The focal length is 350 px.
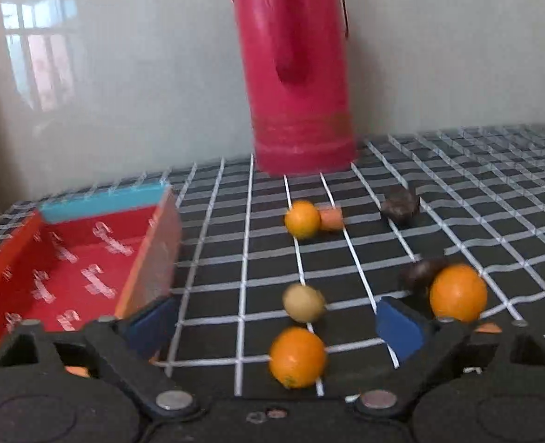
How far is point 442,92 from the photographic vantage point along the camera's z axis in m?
0.547

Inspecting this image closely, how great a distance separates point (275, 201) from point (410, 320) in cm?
30.3

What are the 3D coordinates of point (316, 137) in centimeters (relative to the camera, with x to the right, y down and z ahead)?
(5.7, -10.8, 43.5)

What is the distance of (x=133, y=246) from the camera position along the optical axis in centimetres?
34.1

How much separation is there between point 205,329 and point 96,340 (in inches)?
6.31

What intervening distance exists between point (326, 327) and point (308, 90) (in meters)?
0.297

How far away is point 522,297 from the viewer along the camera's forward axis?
7.90 inches

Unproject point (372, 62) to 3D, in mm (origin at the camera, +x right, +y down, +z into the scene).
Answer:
(168, -269, 524)

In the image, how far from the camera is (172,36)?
495 mm

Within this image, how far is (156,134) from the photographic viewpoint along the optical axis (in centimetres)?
56.6

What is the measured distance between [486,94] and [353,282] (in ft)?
1.772

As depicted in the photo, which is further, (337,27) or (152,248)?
(337,27)

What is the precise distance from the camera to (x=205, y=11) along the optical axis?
0.480m

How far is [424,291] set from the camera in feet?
0.715

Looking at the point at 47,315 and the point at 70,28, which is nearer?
the point at 47,315

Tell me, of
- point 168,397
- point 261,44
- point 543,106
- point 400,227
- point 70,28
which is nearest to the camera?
point 168,397

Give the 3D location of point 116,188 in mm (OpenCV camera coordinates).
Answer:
(-259, -54, 532)

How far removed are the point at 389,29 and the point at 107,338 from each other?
0.599 meters

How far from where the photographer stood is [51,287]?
29.1 centimetres

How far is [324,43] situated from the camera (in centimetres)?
38.5

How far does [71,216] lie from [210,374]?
0.252 m

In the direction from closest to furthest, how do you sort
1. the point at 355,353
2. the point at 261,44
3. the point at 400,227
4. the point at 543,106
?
the point at 355,353, the point at 400,227, the point at 261,44, the point at 543,106
